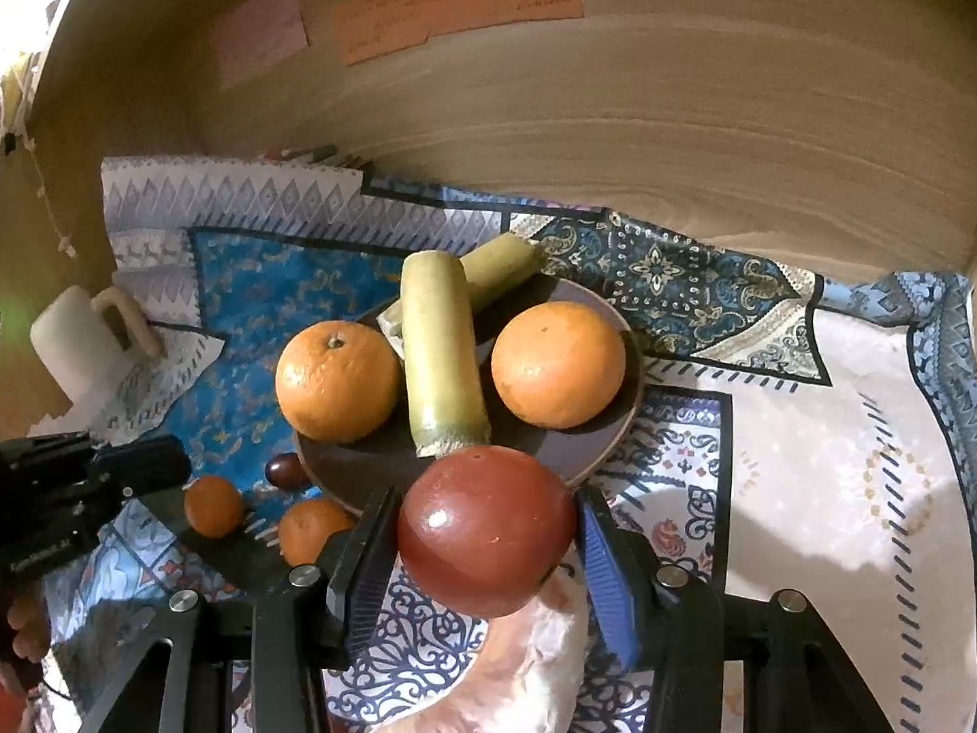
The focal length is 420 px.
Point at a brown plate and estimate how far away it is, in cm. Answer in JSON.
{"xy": [592, 460], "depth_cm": 16.8}
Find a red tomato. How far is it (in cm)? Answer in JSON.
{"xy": [487, 528], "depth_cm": 9.8}
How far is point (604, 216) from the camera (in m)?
0.283
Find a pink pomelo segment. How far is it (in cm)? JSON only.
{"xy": [497, 712], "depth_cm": 10.4}
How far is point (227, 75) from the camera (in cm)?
29.0
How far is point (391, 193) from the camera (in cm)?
29.7
